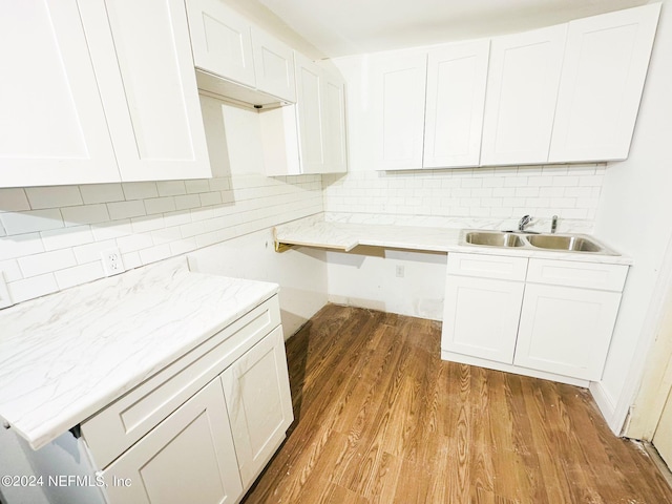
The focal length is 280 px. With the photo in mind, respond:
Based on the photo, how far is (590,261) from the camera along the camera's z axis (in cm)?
162

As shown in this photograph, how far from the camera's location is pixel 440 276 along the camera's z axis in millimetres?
2602

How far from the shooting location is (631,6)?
1630 mm

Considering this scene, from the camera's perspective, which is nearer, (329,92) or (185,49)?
(185,49)

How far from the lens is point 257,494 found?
132 centimetres

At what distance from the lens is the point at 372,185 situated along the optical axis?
2.68 metres

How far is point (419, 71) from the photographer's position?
202 centimetres

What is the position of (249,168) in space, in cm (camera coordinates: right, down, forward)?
(-60, -57, 194)

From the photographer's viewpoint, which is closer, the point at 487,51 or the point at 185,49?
the point at 185,49

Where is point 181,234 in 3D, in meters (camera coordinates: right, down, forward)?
(-0.83, -0.09, 1.52)

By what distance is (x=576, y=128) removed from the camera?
5.69 feet

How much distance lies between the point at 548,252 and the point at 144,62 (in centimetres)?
220

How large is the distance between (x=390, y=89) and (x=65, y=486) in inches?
105

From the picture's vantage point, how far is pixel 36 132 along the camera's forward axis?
31.2 inches

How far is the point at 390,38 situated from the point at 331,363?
7.94 ft

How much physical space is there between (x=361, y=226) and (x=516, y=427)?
1.83 metres

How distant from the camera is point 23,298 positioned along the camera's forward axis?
101 cm

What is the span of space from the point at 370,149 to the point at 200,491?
2479mm

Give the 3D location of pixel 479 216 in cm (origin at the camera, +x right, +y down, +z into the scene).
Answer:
(120, -29, 236)

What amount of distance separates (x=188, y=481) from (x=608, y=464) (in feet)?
6.20

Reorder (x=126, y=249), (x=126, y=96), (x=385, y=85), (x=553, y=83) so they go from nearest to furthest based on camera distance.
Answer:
(x=126, y=96) → (x=126, y=249) → (x=553, y=83) → (x=385, y=85)

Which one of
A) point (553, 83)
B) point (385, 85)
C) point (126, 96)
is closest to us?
point (126, 96)

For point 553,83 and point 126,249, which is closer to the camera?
point 126,249
